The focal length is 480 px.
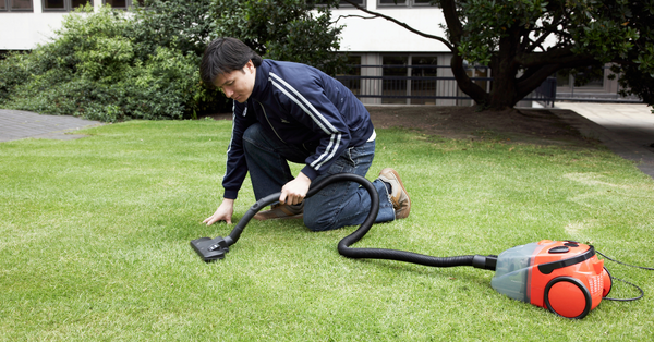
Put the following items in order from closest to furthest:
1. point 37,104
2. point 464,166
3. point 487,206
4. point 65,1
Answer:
point 487,206
point 464,166
point 37,104
point 65,1

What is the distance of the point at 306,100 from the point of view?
2479 mm

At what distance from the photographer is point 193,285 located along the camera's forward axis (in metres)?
2.19

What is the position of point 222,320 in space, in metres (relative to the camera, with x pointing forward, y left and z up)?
(1.89, 0.41, -0.59)

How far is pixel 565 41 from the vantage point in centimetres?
818

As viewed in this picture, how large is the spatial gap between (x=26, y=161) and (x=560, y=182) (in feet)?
17.7

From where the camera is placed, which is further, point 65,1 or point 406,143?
point 65,1

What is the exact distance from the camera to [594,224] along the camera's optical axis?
3.13 meters

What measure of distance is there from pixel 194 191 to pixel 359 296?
2.30 m

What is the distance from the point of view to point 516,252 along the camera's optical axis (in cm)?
206

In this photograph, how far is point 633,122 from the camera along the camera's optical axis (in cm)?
1025

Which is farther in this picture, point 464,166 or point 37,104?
point 37,104

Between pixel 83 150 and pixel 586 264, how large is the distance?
19.2ft

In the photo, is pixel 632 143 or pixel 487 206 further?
pixel 632 143

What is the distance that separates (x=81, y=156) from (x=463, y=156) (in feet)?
14.8

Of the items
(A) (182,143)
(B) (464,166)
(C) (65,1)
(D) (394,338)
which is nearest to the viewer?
(D) (394,338)

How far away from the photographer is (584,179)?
4.57m

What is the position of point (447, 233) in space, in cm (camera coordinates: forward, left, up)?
(292, -73, -38)

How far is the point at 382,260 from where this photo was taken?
2512 mm

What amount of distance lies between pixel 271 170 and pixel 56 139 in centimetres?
526

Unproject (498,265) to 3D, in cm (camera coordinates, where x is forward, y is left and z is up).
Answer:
(212, -76, -42)

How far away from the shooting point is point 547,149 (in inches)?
248

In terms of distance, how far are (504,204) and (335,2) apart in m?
6.67
